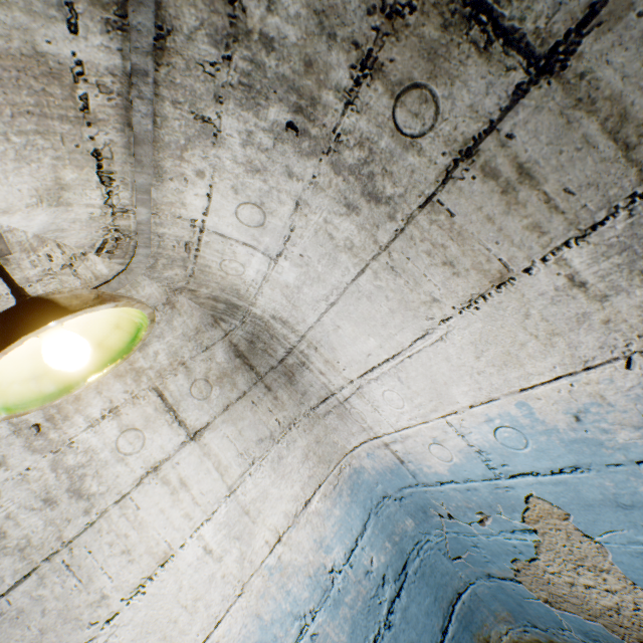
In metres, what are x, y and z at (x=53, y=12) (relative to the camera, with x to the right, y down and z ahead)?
(-0.55, -0.64, 0.66)

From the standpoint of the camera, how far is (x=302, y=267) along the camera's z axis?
1.36 m

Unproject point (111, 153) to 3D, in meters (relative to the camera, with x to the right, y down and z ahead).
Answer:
(-0.62, -0.50, 0.95)

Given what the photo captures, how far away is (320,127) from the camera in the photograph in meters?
0.92

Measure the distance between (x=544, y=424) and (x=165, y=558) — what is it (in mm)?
1594

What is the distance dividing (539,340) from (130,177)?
1.38m

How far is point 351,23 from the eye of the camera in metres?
0.74

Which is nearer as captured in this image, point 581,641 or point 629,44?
point 629,44

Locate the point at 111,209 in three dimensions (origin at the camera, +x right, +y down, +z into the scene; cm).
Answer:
(-73, -39, 112)

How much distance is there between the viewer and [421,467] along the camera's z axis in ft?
5.39

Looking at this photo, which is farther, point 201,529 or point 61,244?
point 201,529

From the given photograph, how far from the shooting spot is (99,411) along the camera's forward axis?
142 cm

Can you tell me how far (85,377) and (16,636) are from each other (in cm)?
94

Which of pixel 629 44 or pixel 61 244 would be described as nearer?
pixel 629 44

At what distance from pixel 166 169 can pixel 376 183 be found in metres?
0.68

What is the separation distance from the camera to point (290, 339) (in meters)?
1.75

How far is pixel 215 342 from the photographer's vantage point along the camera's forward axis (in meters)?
1.80

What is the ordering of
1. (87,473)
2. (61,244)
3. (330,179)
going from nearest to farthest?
1. (330,179)
2. (61,244)
3. (87,473)

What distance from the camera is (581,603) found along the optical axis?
1415mm

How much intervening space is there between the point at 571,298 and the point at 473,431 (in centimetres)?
68

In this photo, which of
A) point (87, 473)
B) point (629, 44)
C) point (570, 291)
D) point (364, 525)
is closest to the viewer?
point (629, 44)

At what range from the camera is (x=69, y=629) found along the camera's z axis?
46.1 inches

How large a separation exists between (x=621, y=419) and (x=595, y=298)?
394 millimetres
